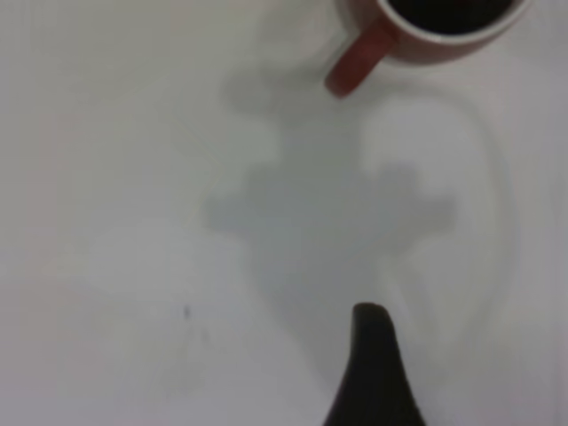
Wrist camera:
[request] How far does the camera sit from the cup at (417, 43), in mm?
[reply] 261 millimetres.
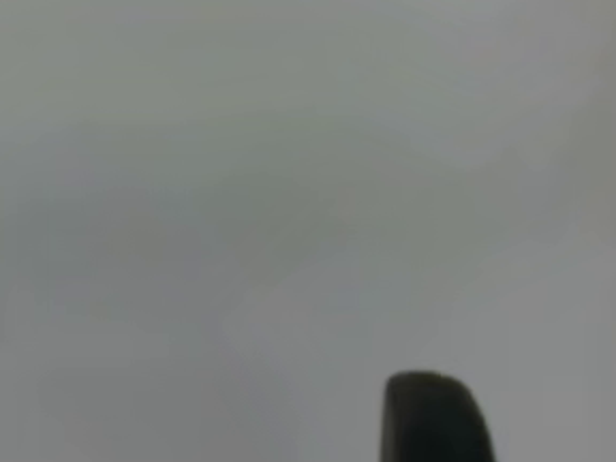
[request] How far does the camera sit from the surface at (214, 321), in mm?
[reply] 491 millimetres.
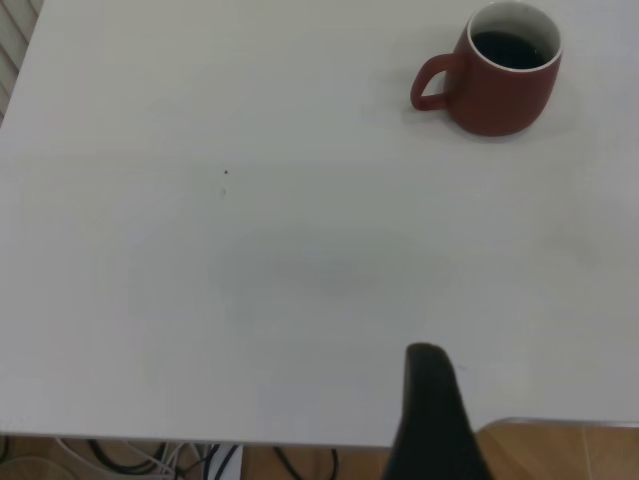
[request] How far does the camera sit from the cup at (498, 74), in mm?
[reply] 496 millimetres.
